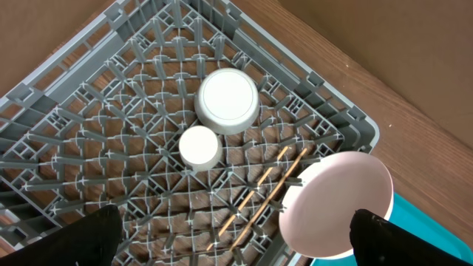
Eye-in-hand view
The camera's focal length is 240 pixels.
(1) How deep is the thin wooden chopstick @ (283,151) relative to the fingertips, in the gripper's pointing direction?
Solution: The thin wooden chopstick @ (283,151) is 13.3 in ahead.
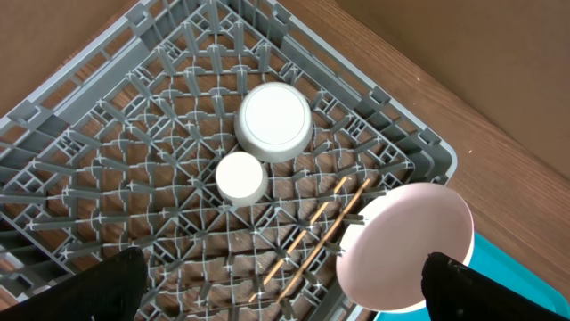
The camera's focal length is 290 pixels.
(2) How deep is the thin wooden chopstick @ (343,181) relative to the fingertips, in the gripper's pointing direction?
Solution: The thin wooden chopstick @ (343,181) is 13.3 in ahead.
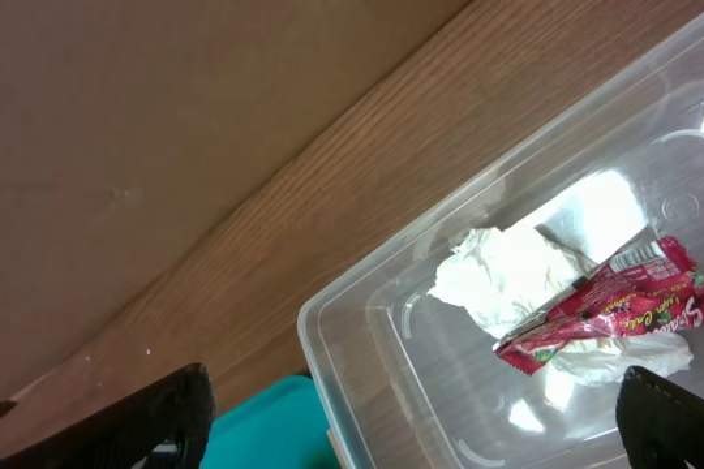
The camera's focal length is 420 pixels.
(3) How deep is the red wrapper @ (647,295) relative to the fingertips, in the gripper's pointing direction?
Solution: The red wrapper @ (647,295) is 5.5 in ahead.
